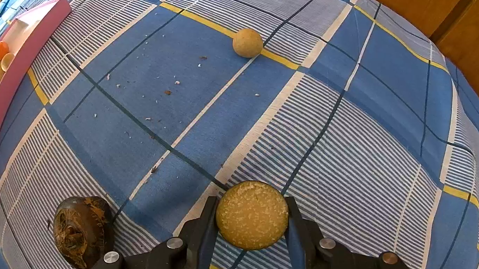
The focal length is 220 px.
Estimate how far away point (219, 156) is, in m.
0.13
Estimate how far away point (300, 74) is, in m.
0.16
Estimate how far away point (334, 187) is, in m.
0.13
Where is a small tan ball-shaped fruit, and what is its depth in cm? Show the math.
Pixel: (251, 212)
Endpoints: (216, 215), (288, 215)
Apparent size = 288 - 216 = 72 px
True size ≈ 3.5 cm
Distance = focal length × true size / apparent size = 220 × 3.5 / 72 = 10.7 cm
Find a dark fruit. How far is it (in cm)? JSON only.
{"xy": [83, 231], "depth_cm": 8.4}
